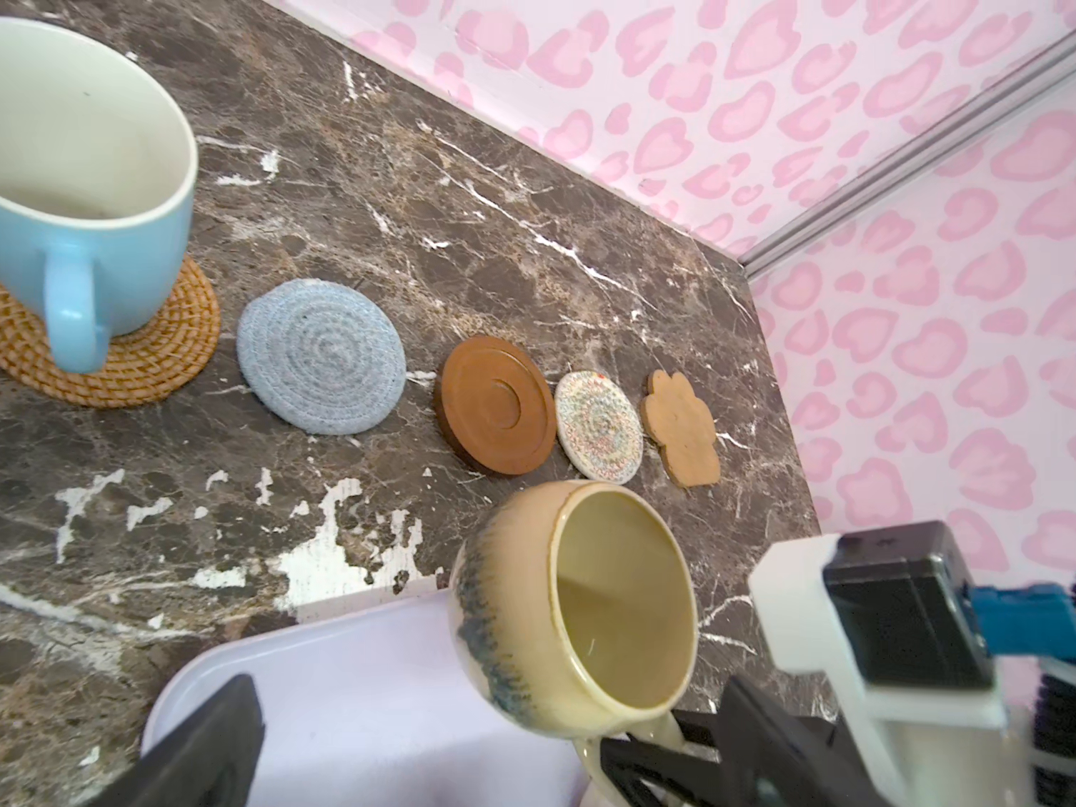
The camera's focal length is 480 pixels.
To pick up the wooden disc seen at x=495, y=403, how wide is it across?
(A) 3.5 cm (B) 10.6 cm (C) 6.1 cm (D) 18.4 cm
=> (B)
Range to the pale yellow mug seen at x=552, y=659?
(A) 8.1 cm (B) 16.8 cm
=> (B)
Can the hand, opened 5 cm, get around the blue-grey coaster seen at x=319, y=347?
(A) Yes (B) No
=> (B)
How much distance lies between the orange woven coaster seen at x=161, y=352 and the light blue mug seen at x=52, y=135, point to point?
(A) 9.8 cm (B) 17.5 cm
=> (A)
